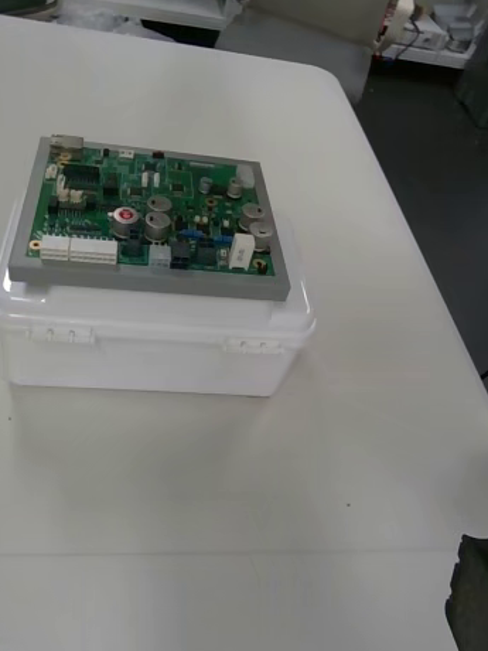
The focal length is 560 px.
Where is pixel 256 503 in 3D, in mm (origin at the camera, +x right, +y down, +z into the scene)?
(10, 140, 442)

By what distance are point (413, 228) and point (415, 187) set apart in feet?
0.901

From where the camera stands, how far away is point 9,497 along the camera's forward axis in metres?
0.398

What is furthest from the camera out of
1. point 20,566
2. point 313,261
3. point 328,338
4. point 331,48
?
point 331,48

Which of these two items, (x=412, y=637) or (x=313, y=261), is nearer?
(x=412, y=637)

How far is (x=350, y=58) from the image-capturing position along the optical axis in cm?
175.9

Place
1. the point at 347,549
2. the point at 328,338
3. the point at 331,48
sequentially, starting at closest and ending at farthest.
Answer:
the point at 347,549 → the point at 328,338 → the point at 331,48

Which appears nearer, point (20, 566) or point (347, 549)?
point (20, 566)

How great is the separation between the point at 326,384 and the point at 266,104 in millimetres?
562

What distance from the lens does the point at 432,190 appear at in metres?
2.158

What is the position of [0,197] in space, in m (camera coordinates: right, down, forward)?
(-0.273, -0.144, 0.606)

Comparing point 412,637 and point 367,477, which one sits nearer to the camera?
point 412,637

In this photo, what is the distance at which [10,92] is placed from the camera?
757mm

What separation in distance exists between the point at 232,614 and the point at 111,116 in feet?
2.150

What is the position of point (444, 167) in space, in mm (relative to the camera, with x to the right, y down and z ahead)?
(830, -656, 2305)

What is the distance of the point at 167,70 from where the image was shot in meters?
0.908

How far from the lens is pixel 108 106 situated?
788 millimetres

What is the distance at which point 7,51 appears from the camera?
0.838 meters

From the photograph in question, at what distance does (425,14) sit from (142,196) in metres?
2.813

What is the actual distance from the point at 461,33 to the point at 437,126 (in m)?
0.535

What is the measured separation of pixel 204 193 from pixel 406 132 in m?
2.247

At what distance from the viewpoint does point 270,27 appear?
1744mm

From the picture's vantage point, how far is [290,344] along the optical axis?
432mm
